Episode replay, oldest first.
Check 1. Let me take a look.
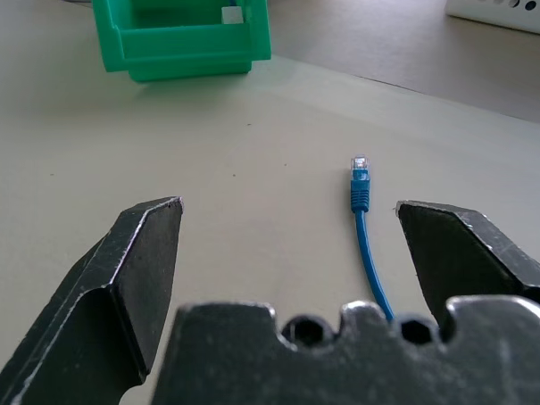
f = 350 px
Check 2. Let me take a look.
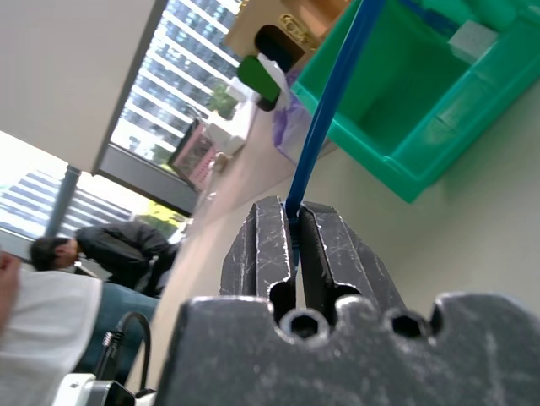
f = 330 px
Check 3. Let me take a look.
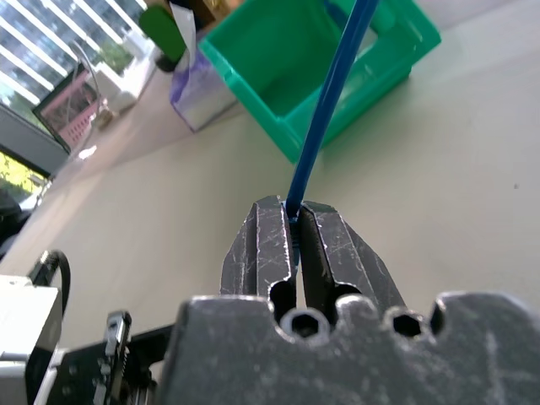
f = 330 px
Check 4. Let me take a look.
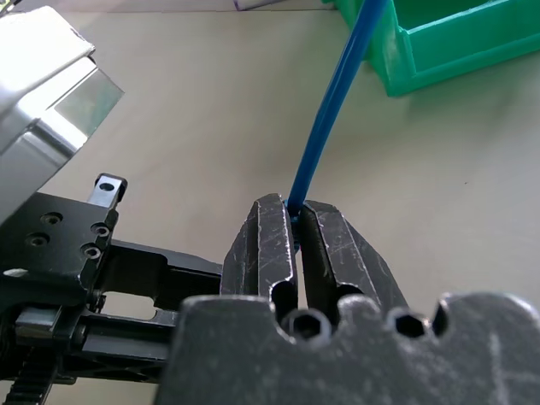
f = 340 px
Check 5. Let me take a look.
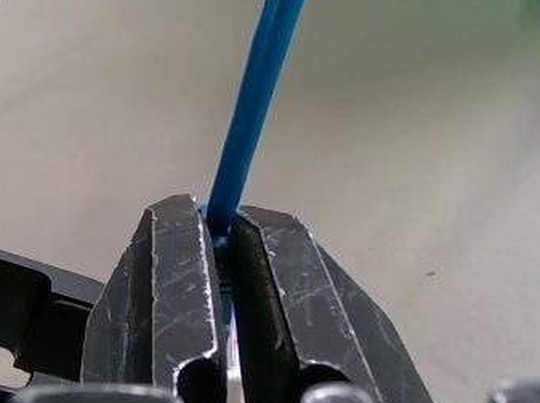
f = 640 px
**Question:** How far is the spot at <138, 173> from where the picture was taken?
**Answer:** 18.6 cm

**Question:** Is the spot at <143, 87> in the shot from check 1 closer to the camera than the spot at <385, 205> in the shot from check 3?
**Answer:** No

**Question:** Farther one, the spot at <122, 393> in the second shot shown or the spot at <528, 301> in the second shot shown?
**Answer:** The spot at <122, 393> in the second shot shown

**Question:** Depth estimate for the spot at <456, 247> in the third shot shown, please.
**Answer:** 15.4 cm

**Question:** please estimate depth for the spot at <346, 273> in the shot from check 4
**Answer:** 6.7 cm

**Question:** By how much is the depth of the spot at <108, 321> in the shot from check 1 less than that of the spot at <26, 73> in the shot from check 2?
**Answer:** 73.5 cm

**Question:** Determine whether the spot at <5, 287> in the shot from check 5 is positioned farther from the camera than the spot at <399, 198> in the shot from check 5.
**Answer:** No

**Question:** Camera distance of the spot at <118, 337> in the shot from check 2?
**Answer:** 22.9 cm

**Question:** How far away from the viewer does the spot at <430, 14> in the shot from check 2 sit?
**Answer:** 21.3 cm

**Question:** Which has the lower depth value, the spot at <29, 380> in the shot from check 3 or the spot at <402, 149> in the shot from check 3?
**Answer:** The spot at <29, 380> in the shot from check 3

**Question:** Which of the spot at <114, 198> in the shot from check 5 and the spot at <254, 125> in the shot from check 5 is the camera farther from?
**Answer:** The spot at <114, 198> in the shot from check 5

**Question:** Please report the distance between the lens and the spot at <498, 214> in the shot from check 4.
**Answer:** 14.5 cm

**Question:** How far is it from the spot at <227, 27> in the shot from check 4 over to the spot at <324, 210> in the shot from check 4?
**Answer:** 26.5 cm

